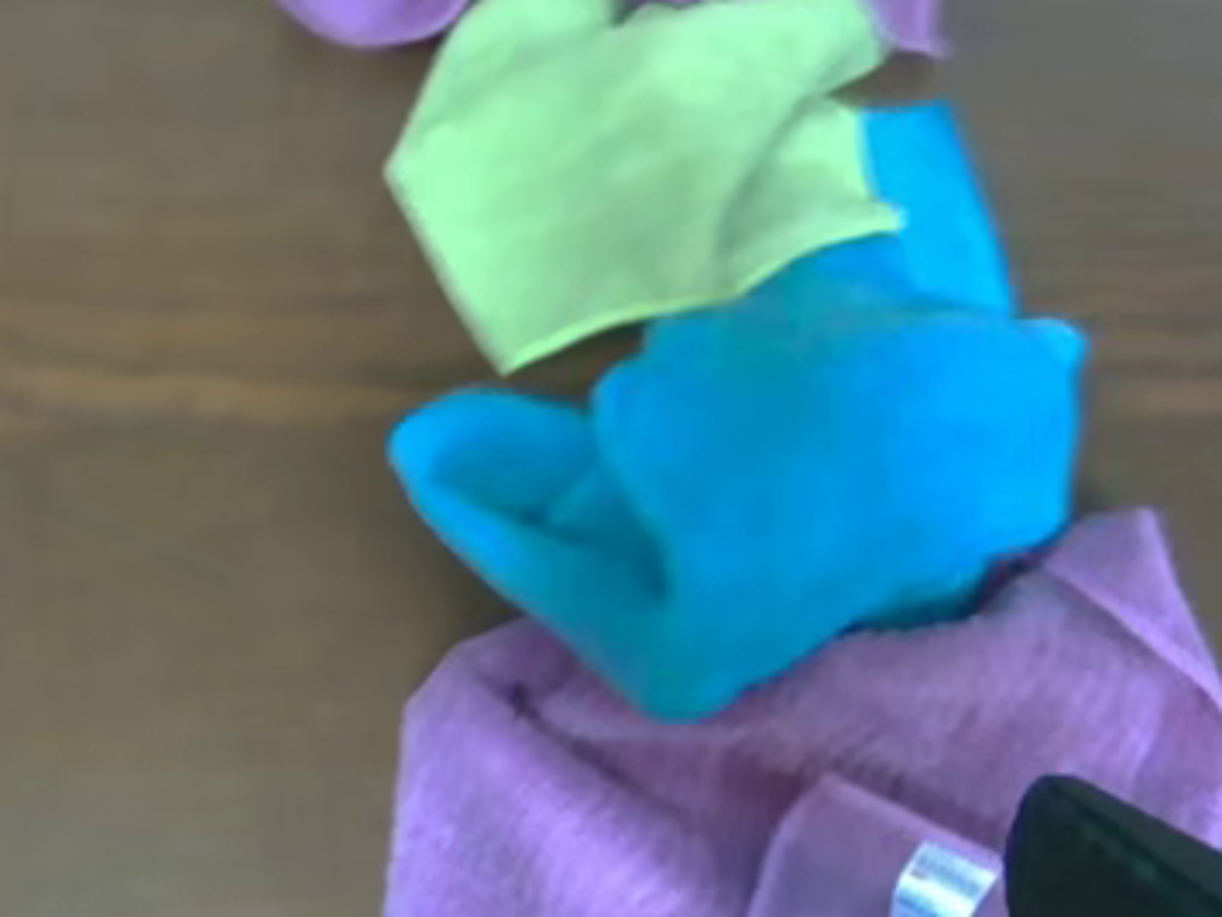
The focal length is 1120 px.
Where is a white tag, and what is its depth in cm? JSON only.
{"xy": [945, 887], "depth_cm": 30.7}
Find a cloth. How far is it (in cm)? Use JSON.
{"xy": [647, 863], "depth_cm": 30.2}
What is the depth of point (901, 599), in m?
0.332
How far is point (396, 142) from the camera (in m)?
0.430
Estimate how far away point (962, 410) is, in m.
0.343
